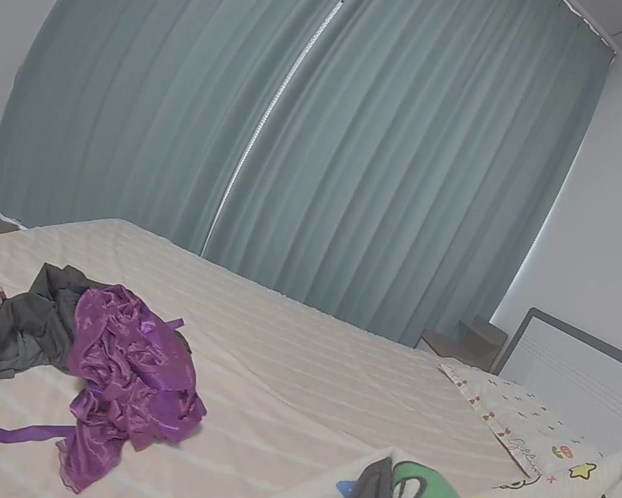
Depth order question: does the spot at (x=358, y=86) come after the spot at (x=195, y=447) going away from the camera? Yep.
what is distance of the spot at (x=311, y=169) to the camera
Use m. Tell me briefly. Its depth is about 1.52 metres.
What distance is there between the spot at (x=311, y=169) and the spot at (x=194, y=404) (m)? Tell me briefly. roughly 1.26 metres
Which is more close to camera, the spot at (x=228, y=261) or the spot at (x=194, y=404)? Tell me briefly. The closer one is the spot at (x=194, y=404).
Range to the spot at (x=273, y=137) (m)? Tell me briefly. Depth: 1.51 metres.
Taking depth into account, what's the distance between the spot at (x=358, y=86) and the spot at (x=228, y=261) (m)? Tell me briefly. approx 1.07 metres
